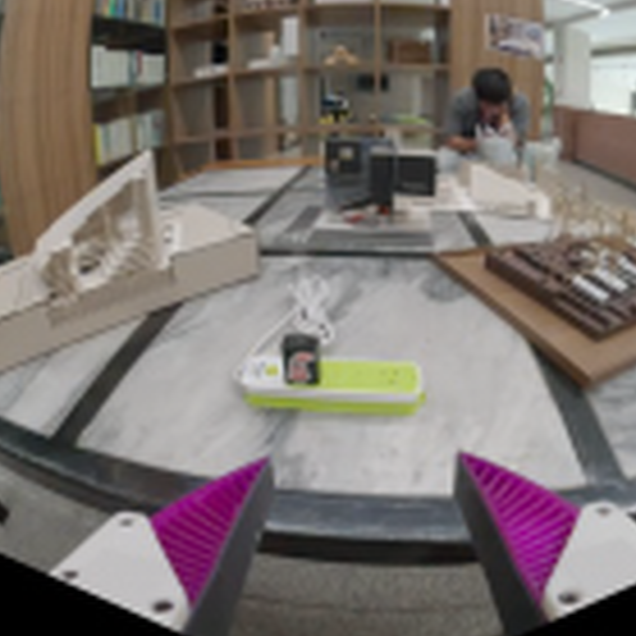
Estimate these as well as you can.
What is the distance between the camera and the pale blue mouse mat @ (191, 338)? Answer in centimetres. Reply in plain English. No pale blue mouse mat in view, so I can't say.
If I'm looking through this camera, how far away is the spot at (386, 290)? Answer in centimetres. Reply in plain English. The camera's distance to the spot at (386, 290) comes out to 67.3 centimeters.
Where in the image can you see the yellow-green power strip? (331, 382)
Tell me the distance from the viewpoint to the grey table @ (185, 436). Answer in centimetres. Reply in plain English. The range from the camera to the grey table @ (185, 436) is 40.0 centimeters.
